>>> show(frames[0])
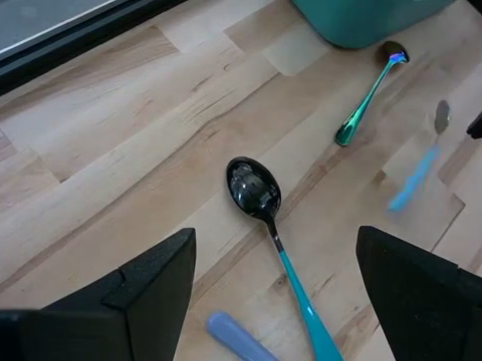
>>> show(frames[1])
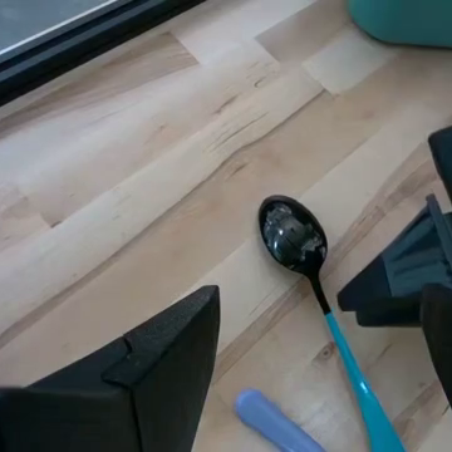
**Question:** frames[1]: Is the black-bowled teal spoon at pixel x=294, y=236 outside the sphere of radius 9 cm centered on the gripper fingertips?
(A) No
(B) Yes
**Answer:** (B)

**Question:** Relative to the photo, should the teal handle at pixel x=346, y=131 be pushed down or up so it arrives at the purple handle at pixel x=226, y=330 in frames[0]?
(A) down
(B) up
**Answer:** (A)

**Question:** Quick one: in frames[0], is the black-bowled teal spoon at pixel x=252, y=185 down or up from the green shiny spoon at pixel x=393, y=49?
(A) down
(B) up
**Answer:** (A)

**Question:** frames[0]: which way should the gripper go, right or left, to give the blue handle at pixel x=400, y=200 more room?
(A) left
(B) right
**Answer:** (A)

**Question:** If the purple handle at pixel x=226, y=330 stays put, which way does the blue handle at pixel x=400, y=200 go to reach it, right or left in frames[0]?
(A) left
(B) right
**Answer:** (A)

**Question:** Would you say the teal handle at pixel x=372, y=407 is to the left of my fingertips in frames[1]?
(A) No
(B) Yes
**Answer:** (A)

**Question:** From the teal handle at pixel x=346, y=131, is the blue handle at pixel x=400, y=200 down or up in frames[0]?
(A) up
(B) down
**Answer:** (B)

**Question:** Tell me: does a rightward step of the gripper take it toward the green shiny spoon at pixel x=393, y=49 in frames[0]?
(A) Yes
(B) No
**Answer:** (A)

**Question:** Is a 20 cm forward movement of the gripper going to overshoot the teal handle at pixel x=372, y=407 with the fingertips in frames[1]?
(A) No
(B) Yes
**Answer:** (B)

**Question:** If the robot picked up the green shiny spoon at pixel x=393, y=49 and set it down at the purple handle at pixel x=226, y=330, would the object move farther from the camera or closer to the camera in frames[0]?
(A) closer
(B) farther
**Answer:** (A)

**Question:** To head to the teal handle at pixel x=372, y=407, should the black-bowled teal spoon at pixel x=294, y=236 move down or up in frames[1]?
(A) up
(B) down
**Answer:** (B)

